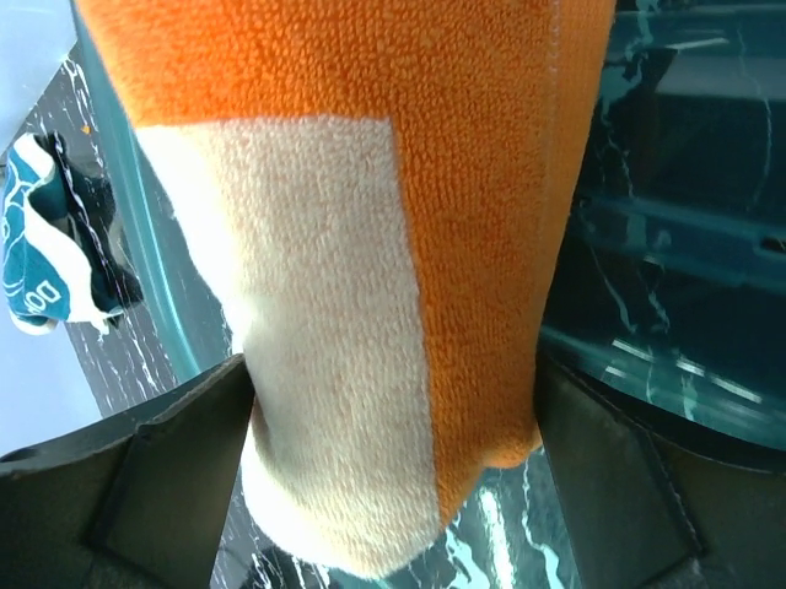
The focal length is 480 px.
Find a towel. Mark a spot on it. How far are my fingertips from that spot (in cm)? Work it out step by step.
Where the fingertips would meet: pixel (392, 362), depth ≈ 14.9 cm
Towel: pixel (53, 270), depth ≈ 53.1 cm
Forward = object depth − fingertip depth = 53.1 − 14.9 = 38.2 cm
Right of the fingertips ≈ -38.3 cm
Down from the fingertips ≈ -5.2 cm
Distance = √(forward² + right² + down²) = √(38.2² + (-38.3)² + (-5.2)²) = 54.3 cm
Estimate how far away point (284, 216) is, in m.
0.094
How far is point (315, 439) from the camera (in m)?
0.119
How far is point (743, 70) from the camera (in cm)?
11.0
